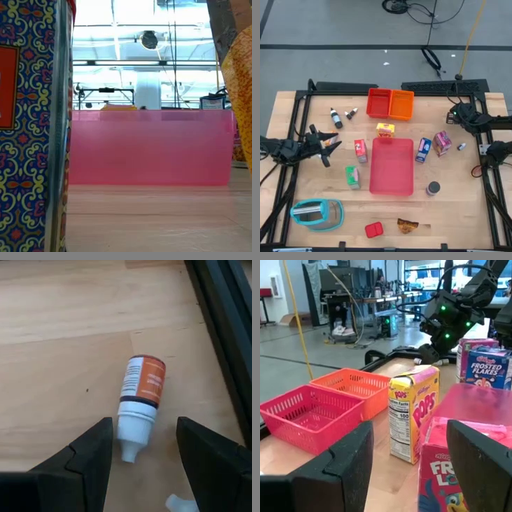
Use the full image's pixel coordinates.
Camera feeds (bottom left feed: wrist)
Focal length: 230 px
How far apart are the jaw tips and the small bottle at (140, 402)? Roughly is fine.

14 mm

